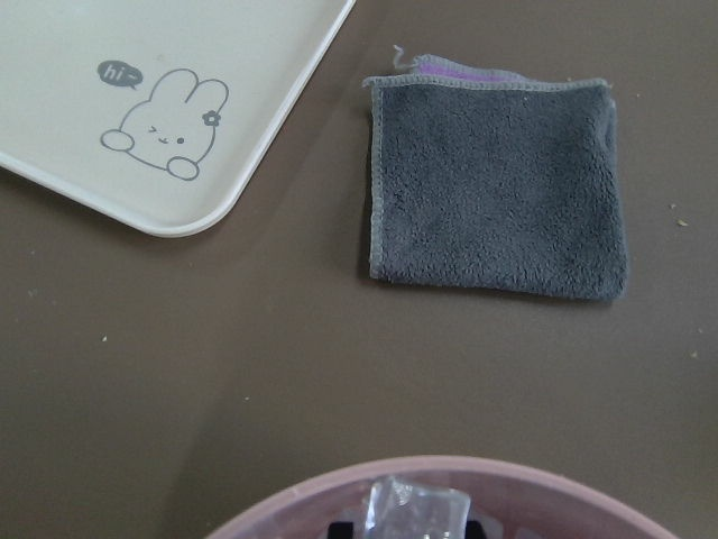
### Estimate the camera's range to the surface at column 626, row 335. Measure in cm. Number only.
24.7

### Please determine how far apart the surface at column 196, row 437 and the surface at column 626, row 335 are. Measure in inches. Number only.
8.1

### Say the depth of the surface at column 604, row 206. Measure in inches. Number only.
9.9

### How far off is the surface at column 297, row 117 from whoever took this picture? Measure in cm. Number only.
28.8

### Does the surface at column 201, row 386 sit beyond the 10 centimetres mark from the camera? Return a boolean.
True

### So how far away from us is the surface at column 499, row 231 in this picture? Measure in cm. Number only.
25.3

